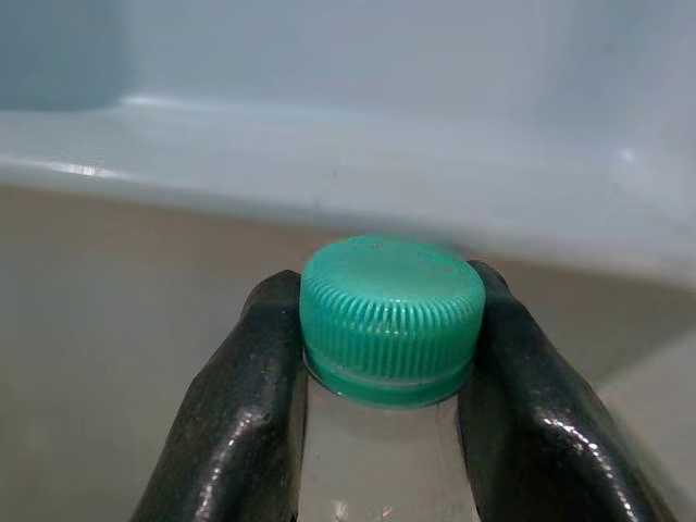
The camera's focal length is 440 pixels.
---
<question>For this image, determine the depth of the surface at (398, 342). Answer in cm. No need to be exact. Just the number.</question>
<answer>6</answer>
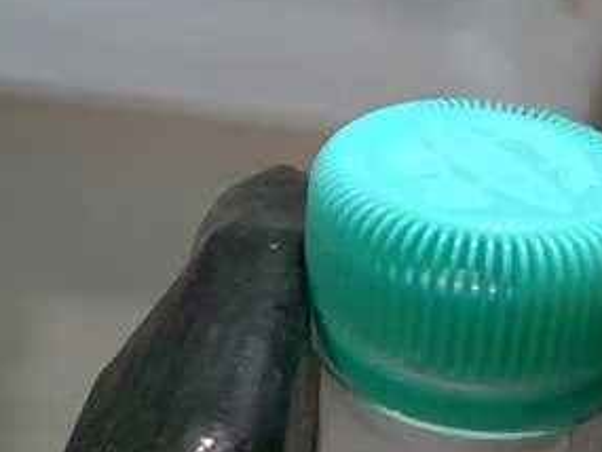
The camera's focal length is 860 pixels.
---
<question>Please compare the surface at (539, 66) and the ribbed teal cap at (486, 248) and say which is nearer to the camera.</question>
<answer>ribbed teal cap at (486, 248)</answer>
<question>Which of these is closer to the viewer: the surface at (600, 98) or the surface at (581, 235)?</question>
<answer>surface at (581, 235)</answer>
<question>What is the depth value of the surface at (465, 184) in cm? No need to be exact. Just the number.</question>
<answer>7</answer>
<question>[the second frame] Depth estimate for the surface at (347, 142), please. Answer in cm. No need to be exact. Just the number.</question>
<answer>8</answer>
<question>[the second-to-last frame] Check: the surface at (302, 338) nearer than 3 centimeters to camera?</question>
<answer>No.</answer>
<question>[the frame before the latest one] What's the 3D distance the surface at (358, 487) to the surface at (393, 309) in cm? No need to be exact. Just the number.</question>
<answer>5</answer>
